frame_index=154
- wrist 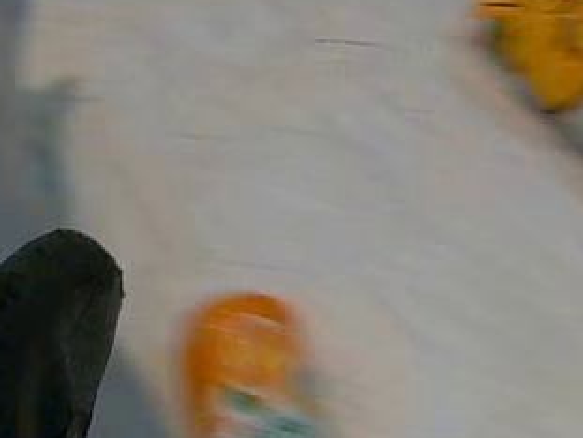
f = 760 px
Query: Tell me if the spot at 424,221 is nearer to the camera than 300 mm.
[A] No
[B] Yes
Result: A
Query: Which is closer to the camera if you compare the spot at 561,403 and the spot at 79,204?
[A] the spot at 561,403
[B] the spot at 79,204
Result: A
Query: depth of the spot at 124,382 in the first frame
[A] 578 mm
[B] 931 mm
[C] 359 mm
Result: C
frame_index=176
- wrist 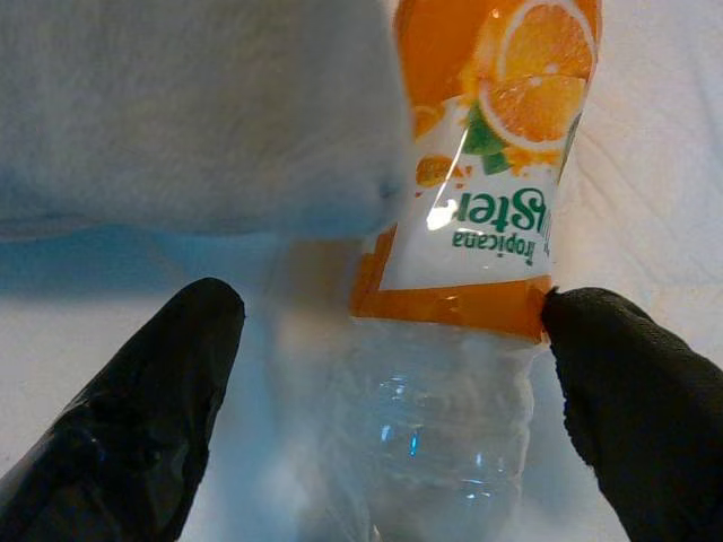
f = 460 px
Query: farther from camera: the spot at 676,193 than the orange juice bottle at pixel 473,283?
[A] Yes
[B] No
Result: A
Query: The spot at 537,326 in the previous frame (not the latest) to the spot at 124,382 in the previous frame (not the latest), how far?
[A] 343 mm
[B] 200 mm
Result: B
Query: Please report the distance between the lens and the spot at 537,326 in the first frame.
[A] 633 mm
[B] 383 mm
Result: B
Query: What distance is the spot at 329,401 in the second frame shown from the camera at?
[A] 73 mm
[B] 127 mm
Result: B
